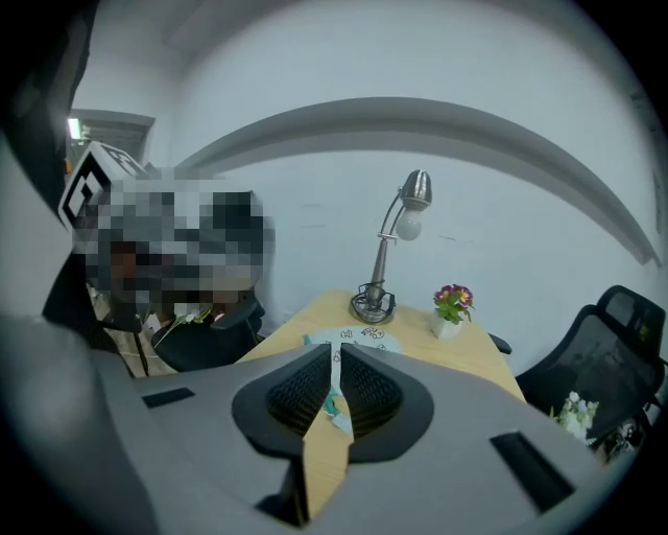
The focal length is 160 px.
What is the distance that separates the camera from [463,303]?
32.0 centimetres

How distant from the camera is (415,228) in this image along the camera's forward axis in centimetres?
25.7

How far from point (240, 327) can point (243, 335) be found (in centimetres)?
5.0

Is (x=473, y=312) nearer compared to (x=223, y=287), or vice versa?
(x=223, y=287)

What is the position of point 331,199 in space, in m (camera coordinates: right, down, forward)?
(-0.006, -0.319, 0.715)

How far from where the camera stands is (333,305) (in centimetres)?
52.2

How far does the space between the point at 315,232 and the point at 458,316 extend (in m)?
0.678

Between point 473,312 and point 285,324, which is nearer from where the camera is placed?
point 285,324

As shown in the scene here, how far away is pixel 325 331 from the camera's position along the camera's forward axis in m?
0.321

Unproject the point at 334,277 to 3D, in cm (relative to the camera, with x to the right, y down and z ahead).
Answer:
(0.9, 5.9, 80.8)

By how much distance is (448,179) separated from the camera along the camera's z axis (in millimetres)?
523

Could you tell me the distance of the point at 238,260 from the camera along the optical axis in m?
0.130

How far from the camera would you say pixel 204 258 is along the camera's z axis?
10.3 cm

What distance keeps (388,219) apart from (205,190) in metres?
1.397

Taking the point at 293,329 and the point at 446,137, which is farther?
the point at 446,137

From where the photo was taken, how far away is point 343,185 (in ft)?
2.227

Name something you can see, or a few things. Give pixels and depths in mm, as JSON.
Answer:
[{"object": "pouch", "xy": [360, 336], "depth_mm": 304}]

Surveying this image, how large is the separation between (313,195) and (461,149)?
0.716 m
